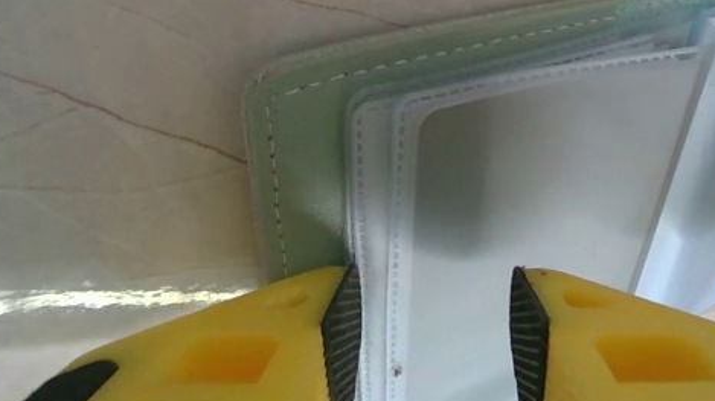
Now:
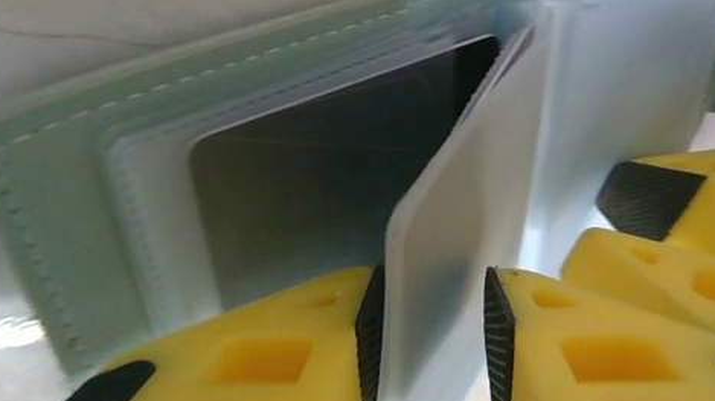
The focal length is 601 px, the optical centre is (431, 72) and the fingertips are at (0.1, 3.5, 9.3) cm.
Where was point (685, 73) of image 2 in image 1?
out of view
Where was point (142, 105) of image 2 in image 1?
[384, 77]
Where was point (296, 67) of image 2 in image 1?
[512, 59]
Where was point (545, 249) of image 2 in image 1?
[677, 271]
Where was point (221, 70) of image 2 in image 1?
[451, 53]
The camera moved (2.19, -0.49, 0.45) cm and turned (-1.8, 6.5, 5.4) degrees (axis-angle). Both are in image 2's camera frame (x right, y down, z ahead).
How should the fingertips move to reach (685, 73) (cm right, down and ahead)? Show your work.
Match in image 1: out of view, so can't triangulate
Depth by eye ≈ 15.4 cm
Right of the camera = (x − centre x) × depth / focal length = (685 − 431) × 15.4 / 601 = 6.5 cm
Down from the camera = (y − centre y) × depth / focal length = (73 − 72) × 15.4 / 601 = 0.0 cm
Offset = (right, down, depth) − fingertips = (6.5, 0.0, 15.4) − (0.1, 3.5, 9.3) = (6.4, -3.5, 6.1) cm
Would closing now pinch that exact spot? no
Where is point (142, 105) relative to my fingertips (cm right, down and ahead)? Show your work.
Match in image 1: (384, 77)
Lens distortion: small
Corrected for the turn = (384, 77) rotated by (1.8, -6.5, -5.4) degrees = (314, 66)
Parallax in x = 314 − 142 = 172 px
Pixels from centre = 314 − 431 = -117 px
Depth = (focal length × move right − pixels from centre × move ahead) / parallax = (601 × 2.19 − (-117) × 0.45) / 172 = (1316.19 − (-52.65)) / 172 = 1368.84 / 172 = 8.0 cm
Right of the camera = (x − centre x) × depth / focal length = (142 − 431) × 8.0 / 601 = -3.8 cm
Down from the camera = (y − centre y) × depth / focal length = (105 − 72) × 8.0 / 601 = 0.4 cm
Offset = (right, down, depth) − fingertips = (-3.8, 0.4, 8.0) − (0.1, 3.5, 9.3) = (-3.9, -3.1, -1.3) cm
Would closing now pinch that exact spot? no
